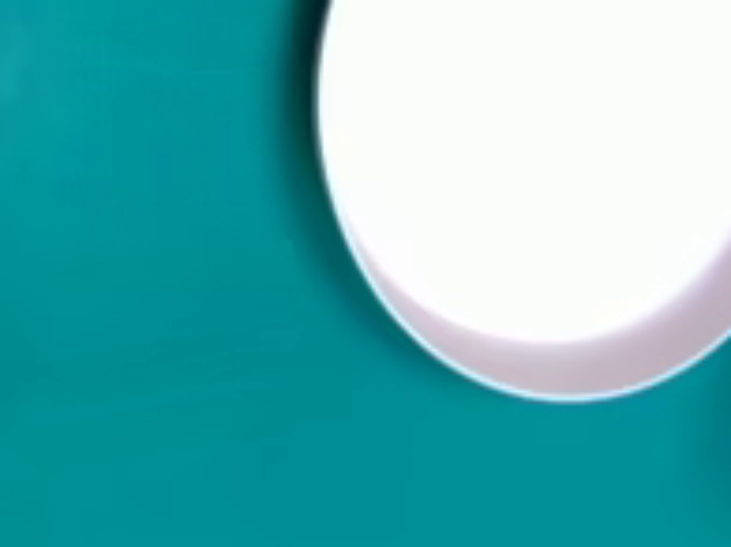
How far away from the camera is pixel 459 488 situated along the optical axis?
0.414 m

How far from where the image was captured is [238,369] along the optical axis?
1.214ft

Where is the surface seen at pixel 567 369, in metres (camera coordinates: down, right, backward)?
(0.030, 0.061, -0.417)

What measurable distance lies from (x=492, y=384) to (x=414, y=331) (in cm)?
3.3

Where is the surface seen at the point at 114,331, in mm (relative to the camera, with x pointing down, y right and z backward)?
(17, -73, -349)

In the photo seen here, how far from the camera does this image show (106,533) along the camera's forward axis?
356 millimetres

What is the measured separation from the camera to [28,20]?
324 millimetres

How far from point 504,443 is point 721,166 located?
0.386 ft

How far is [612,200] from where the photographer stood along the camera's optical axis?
0.424 meters

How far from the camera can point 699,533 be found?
0.463m

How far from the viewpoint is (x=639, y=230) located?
43.0 centimetres

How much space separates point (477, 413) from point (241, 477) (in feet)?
0.272

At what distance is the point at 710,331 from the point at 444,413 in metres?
0.094

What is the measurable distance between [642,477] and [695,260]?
0.075 m

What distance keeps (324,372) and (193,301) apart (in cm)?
4.9

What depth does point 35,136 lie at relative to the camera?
1.082 feet

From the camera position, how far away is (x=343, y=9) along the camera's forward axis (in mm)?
360

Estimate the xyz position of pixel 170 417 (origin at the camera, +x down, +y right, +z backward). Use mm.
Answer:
(43, -58, -361)
